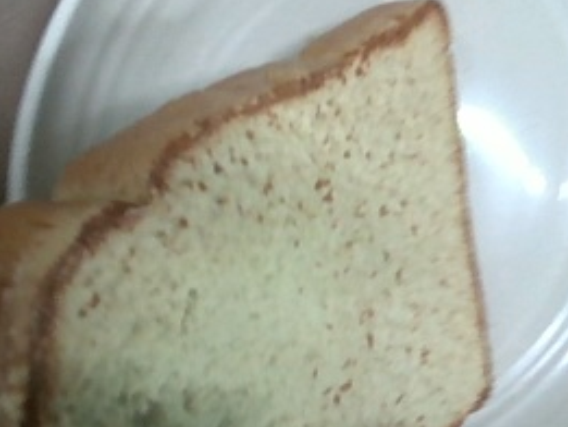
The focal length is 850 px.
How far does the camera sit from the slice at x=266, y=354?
6.2 in
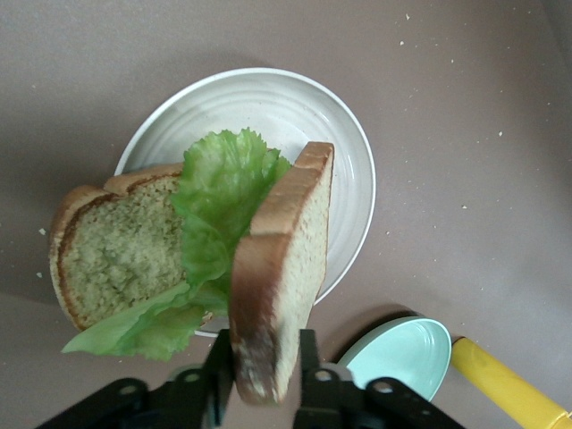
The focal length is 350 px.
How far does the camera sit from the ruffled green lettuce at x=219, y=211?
7.2 in
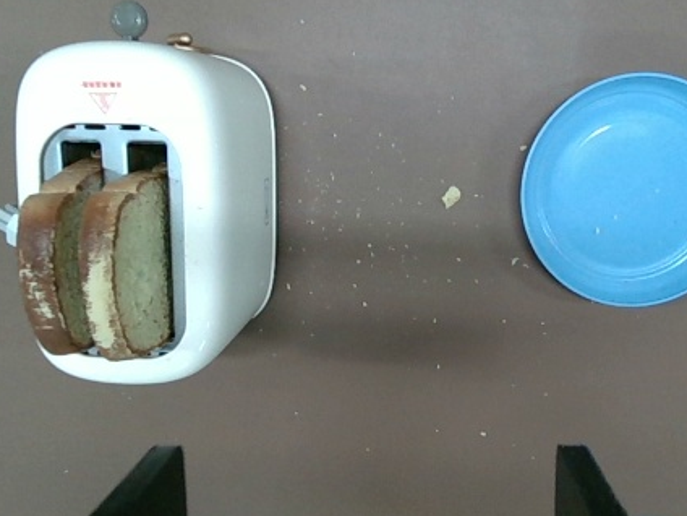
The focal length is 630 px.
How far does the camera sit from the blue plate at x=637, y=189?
20.3 in
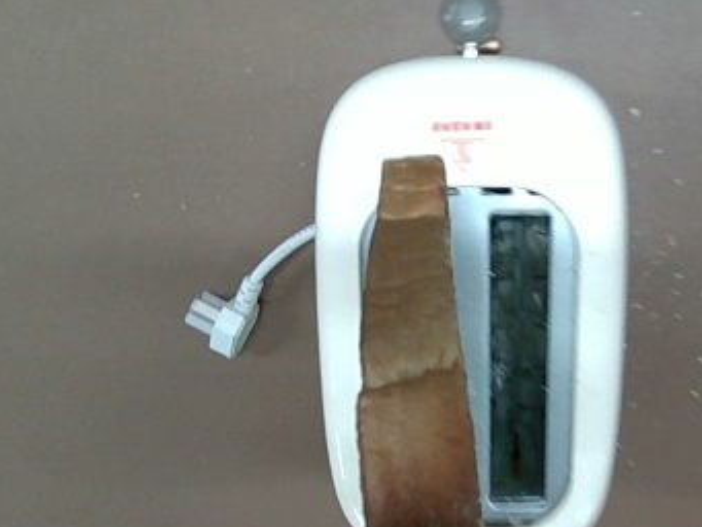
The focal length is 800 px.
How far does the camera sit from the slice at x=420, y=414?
5.3 in
